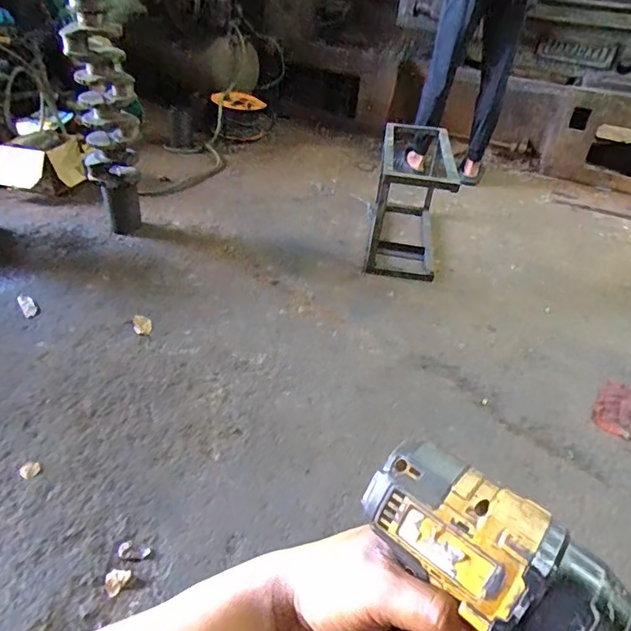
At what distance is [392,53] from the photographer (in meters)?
2.58

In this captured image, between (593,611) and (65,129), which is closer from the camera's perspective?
(593,611)

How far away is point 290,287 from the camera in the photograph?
5.363 feet

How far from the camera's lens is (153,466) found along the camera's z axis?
3.337 feet

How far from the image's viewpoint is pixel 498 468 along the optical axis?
1.10 metres

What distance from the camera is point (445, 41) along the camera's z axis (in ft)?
7.03

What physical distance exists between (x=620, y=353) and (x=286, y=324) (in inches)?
38.35

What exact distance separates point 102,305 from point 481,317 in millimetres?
1134

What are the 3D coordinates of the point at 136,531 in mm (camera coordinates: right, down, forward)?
(-328, 396, 910)

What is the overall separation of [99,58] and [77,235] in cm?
57.0

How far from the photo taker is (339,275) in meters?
1.71

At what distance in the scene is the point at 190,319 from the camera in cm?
142.5

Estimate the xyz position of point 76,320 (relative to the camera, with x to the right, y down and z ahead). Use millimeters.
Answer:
(-649, 15, 1347)

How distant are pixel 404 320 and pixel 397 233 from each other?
642 mm

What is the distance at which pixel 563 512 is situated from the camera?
1035mm

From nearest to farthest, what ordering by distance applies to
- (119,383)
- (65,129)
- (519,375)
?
1. (119,383)
2. (519,375)
3. (65,129)

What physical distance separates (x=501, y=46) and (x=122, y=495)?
2.19 meters

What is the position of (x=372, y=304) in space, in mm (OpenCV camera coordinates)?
(180, -34, 1595)

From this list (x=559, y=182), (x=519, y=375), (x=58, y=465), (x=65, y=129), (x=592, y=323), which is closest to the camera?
(x=58, y=465)

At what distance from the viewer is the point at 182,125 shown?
263.5cm

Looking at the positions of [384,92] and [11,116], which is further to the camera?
[384,92]

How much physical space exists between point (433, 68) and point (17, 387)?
202.5cm

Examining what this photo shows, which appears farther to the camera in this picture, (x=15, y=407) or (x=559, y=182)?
(x=559, y=182)
